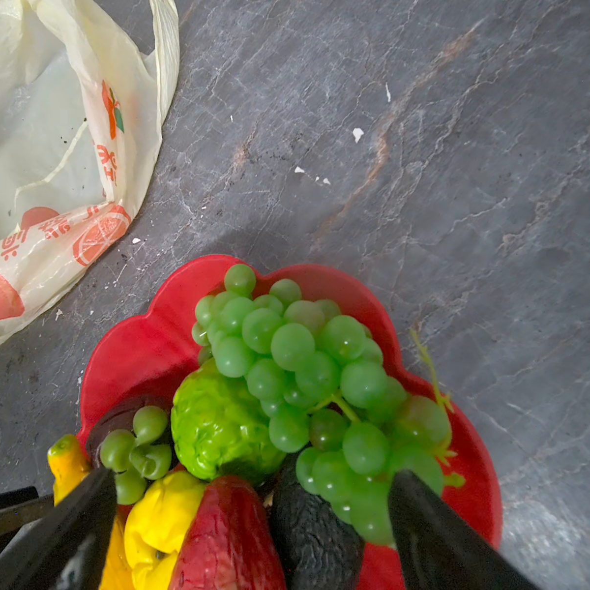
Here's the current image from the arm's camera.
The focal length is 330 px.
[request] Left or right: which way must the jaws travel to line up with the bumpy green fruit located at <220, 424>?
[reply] left
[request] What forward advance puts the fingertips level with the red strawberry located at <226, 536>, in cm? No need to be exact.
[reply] approximately 2 cm
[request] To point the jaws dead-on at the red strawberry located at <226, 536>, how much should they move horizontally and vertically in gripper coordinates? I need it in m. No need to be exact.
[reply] left 0.01 m and down 0.06 m
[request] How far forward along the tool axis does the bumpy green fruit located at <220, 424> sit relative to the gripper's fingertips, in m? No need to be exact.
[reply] approximately 0.06 m
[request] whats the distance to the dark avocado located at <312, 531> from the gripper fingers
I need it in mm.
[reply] approximately 87 mm
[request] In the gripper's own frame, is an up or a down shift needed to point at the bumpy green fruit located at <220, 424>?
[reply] down
